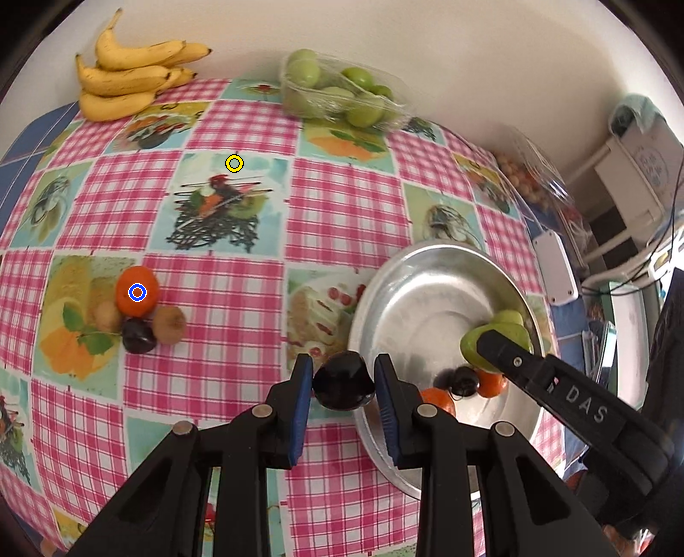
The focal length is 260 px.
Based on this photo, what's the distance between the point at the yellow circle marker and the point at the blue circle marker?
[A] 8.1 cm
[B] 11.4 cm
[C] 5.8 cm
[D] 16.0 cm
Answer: [D]
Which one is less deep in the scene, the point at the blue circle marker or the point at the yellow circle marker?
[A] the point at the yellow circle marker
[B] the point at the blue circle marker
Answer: [B]
